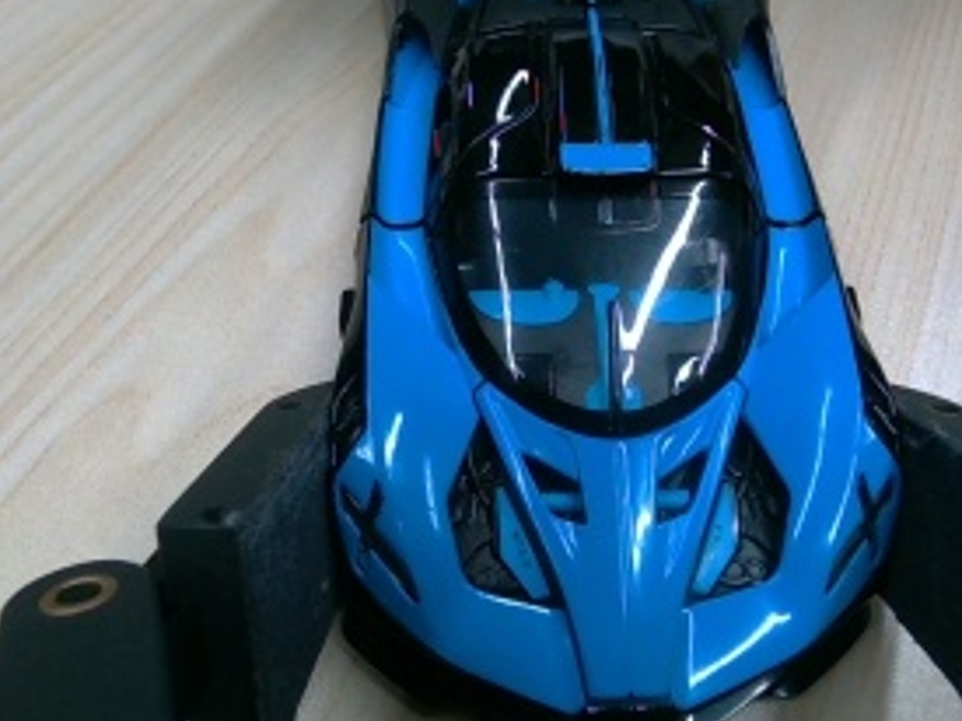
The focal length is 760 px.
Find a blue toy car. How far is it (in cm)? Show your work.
Pixel: (613, 418)
Endpoints: (344, 357), (869, 357)
Size in pixels = 869 - 344 = 525 px
Real size ≈ 5.8 cm
Depth = focal length × real size / size in pixels = 760 × 5.8 / 525 = 8.4 cm
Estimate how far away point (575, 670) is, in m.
0.07
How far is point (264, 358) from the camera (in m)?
0.12
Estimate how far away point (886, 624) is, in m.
0.10
